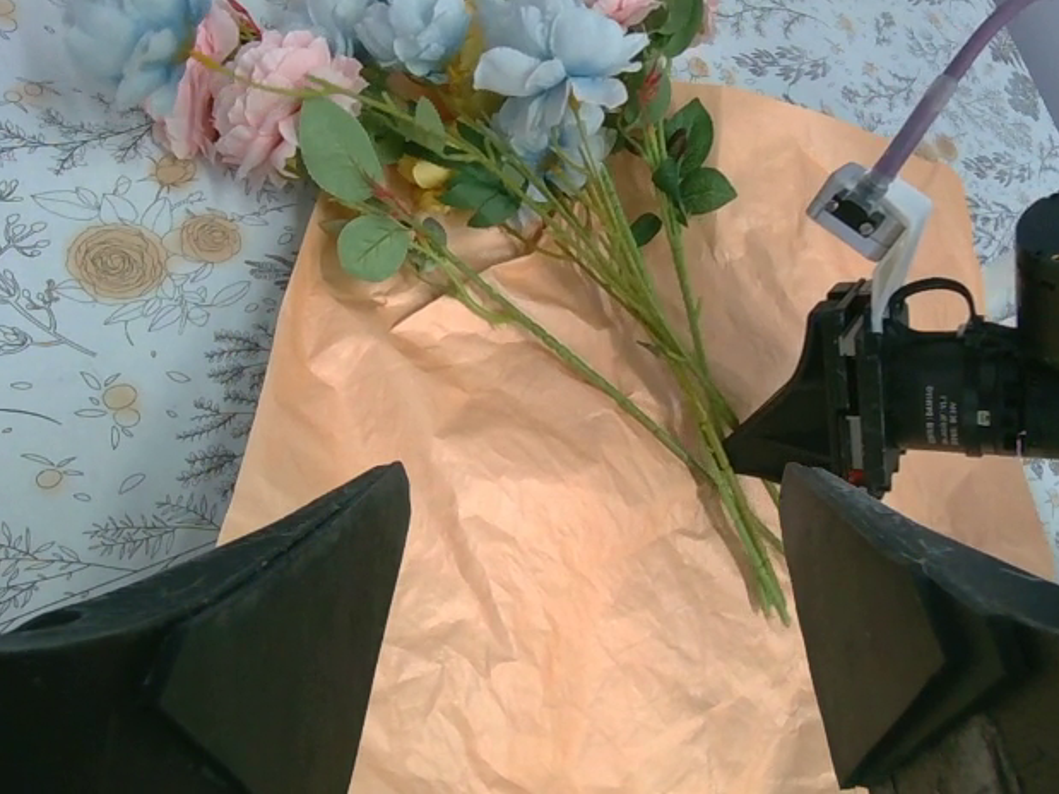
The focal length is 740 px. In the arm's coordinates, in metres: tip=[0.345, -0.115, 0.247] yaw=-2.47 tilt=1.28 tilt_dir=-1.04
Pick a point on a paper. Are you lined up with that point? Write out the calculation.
Paper: pixel (589, 675)
Spot straight below the gripper: (388, 596)
Gap right in the picture ≈ 0.103 m
Gap up in the picture ≈ -0.034 m
Picture right, in the arm's axes = (cos(yaw), sin(yaw)) = (cos(-2.47), sin(-2.47)) = (-0.783, -0.622)
Picture up, in the arm's axes = (-sin(yaw), cos(yaw)) = (0.622, -0.783)
Move = gap right · picture right + gap up · picture up = 0.103 · (-0.783, -0.622) + (-0.034) · (0.622, -0.783) = (-0.102, -0.037) m
Goal = tip + move = (0.345, -0.115) + (-0.102, -0.037) = (0.243, -0.152) m
Length of the move = √((-0.102)² + (-0.037)²) = 0.109 m
Lined up (within 0.02 m)? 0.109 ≥ 0.02, so no
